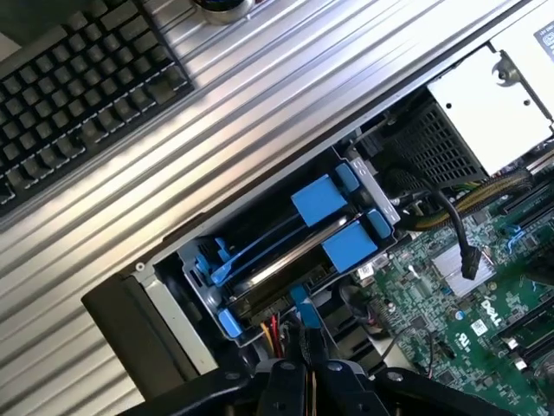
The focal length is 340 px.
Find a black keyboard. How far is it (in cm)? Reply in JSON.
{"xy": [102, 73], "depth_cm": 33.3}
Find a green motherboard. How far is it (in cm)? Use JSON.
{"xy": [410, 292], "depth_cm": 33.2}
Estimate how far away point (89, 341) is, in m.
0.363
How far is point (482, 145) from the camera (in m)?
0.189
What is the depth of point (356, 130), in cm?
20.7
